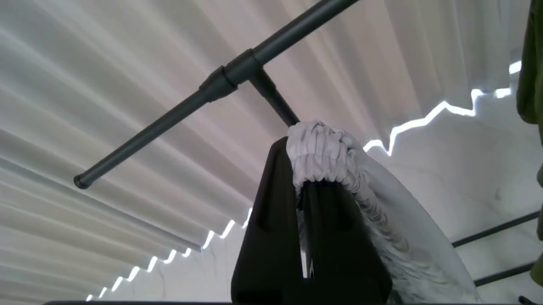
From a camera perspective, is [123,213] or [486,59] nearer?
[486,59]

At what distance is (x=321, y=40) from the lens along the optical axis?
1.072m

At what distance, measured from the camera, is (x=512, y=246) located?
97.2 centimetres

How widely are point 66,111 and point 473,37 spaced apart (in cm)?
163.1

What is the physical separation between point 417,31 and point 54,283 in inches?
101.45

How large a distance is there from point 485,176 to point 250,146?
1.026m

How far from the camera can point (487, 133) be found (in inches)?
48.21

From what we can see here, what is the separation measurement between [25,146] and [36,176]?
0.531ft

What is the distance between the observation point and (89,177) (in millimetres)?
469

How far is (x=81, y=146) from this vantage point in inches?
45.82

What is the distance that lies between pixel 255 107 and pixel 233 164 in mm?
365

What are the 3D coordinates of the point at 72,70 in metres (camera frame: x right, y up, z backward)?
(-0.679, 0.279, -0.940)

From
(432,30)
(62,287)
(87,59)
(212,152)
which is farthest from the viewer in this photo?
(62,287)

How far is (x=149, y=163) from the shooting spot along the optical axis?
129.6cm

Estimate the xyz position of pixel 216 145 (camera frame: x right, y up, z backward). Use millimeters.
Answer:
(-256, 33, -1336)

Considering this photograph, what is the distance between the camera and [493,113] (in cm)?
125.7

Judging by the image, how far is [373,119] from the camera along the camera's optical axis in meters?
1.370

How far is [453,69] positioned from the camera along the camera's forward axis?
1205mm

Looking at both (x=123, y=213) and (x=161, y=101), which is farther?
(x=123, y=213)

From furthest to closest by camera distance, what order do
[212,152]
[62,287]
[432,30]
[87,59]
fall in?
[62,287]
[212,152]
[432,30]
[87,59]

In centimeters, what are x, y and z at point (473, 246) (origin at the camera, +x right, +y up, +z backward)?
(76.8, -35.9, -103.0)

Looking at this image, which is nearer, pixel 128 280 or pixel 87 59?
pixel 87 59

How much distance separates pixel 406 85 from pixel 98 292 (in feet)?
8.263
